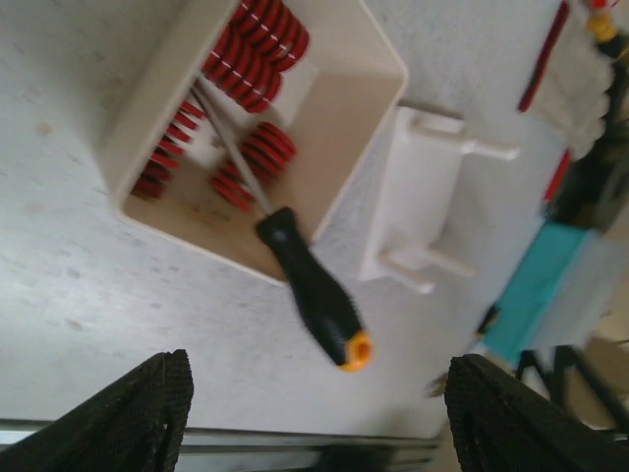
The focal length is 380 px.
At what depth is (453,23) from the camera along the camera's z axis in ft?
1.110

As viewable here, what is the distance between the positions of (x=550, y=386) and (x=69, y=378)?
0.358 meters

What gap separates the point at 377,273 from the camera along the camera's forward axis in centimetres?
37.2

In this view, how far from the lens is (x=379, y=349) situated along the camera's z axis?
0.463 metres

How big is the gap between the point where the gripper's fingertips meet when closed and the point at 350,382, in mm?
377

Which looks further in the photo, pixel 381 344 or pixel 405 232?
pixel 381 344

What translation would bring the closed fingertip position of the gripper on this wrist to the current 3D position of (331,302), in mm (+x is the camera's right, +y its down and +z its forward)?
(5, -2, 100)

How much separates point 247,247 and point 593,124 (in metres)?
0.592

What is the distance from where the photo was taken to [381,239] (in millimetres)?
359

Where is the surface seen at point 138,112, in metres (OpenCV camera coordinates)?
(-0.085, -0.060, 0.178)

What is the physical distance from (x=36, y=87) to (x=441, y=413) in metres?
0.739

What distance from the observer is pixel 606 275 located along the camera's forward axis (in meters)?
0.604

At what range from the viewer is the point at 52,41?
0.170 metres

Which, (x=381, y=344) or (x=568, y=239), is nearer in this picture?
(x=381, y=344)

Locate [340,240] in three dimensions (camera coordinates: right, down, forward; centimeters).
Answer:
(1.8, 0.0, 34.6)

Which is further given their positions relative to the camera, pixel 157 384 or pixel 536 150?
pixel 536 150

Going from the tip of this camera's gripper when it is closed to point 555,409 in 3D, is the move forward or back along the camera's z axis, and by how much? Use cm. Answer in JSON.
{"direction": "back", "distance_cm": 3.2}

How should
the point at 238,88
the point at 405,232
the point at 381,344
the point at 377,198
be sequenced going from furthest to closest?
the point at 381,344, the point at 405,232, the point at 377,198, the point at 238,88

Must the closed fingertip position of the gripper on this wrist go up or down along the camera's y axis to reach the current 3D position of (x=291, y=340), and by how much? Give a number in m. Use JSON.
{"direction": "down", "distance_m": 0.058}

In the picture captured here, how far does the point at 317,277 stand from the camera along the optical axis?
198mm

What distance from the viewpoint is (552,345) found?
60.7 cm

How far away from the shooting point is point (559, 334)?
60.7 cm

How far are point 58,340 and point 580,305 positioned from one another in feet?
2.251

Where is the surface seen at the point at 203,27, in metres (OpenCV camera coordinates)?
(-0.051, -0.093, 0.166)

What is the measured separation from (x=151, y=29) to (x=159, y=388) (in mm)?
187

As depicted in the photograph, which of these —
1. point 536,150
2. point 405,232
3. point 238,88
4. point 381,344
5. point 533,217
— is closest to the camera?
point 238,88

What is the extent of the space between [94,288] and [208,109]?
0.122 metres
